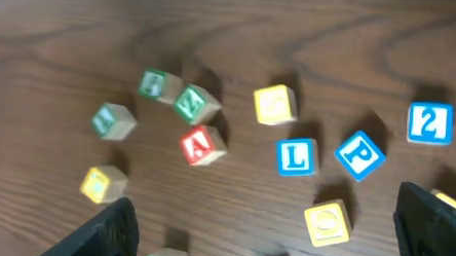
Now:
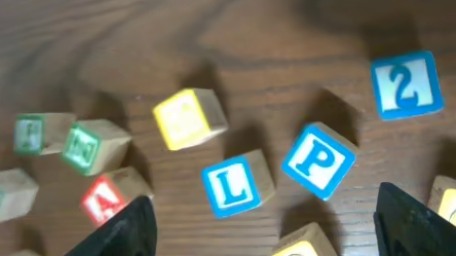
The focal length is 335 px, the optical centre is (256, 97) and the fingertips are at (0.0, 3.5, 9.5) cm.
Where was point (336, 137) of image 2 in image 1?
[375, 144]
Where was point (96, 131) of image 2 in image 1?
[203, 94]
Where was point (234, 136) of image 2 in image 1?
[299, 126]
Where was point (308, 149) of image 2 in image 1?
[355, 146]
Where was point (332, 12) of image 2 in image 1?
[393, 63]
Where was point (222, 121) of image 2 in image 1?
[295, 114]
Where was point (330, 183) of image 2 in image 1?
[364, 171]
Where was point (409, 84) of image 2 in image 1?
[432, 122]
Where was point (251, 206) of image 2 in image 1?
[306, 172]
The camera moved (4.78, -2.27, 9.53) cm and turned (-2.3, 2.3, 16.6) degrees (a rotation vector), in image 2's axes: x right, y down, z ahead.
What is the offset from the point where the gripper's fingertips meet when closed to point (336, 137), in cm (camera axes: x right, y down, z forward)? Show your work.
Same point in image 1: (375, 144)
Lens distortion: small
With the camera's turn undone = (375, 144) rotated by (2.3, -2.3, -16.6) degrees = (366, 97)
Disparity in y = 97 − 137 = -40 px
Pixels from centre = 97 − 97 = 0 px
Depth = (focal length × move down − pixels from centre × move ahead) ÷ disparity = (335 × (-2.27) − 0 × 9.53) ÷ (-40) = (-760.45 − 0) ÷ (-40) = -760.45 ÷ (-40) = 19.0 cm
Right of the camera = (x − centre x) × depth ÷ focal length = (336 − 256) × 19.0 ÷ 335 = 4.5 cm
Down from the camera = (y − centre y) × depth ÷ focal length = (137 − 97) × 19.0 ÷ 335 = 2.3 cm
Offset = (right, down, depth) − fingertips = (4.5, 2.3, 19.0) − (0.0, 3.5, 9.5) = (4.5, -1.2, 9.5) cm
Between the fingers? no
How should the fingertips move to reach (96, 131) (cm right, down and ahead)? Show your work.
Same point in image 1: (203, 94)
Lens distortion: small
With the camera's turn undone = (203, 94) rotated by (2.3, -2.3, -16.6) degrees = (189, 98)
Disparity in x = 189 − 96 = 93 px
Pixels from centre = 189 − 256 = -67 px
Depth = (focal length × move right − pixels from centre × move ahead) ÷ disparity = (335 × 4.78 − (-67) × 9.53) ÷ 93 = (1601.3 − (-638.51)) ÷ 93 = 2239.81 ÷ 93 = 24.1 cm
Right of the camera ≈ -11.7 cm
Down from the camera ≈ 2.4 cm
Offset = (right, down, depth) − fingertips = (-11.7, 2.4, 24.1) − (0.0, 3.5, 9.5) = (-11.7, -1.1, 14.6) cm
Between the fingers? no
